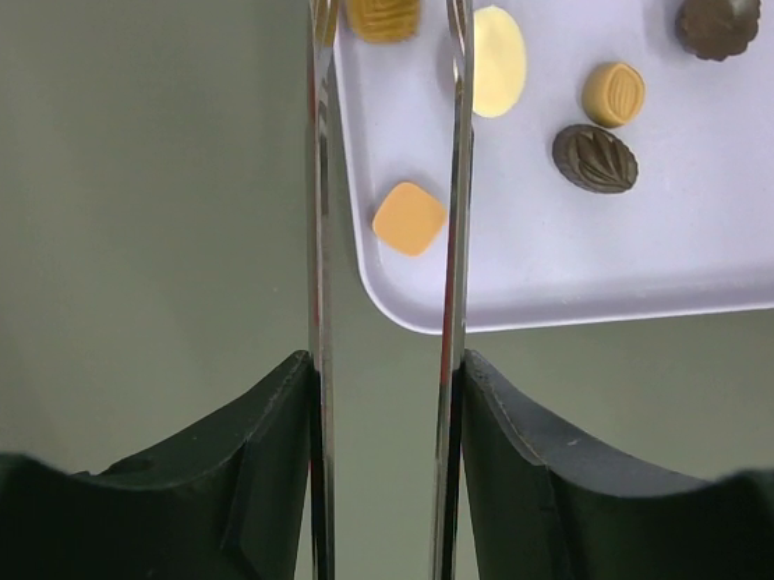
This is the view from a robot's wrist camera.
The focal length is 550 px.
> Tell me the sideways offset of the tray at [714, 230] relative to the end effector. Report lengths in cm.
About 14.3 cm to the right, I think.
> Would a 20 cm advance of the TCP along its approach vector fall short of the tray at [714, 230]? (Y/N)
N
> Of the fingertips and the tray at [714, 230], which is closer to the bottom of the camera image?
The fingertips are closer to the bottom edge than the tray at [714, 230].
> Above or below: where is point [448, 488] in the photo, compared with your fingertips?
In the photo, point [448, 488] is below the fingertips.
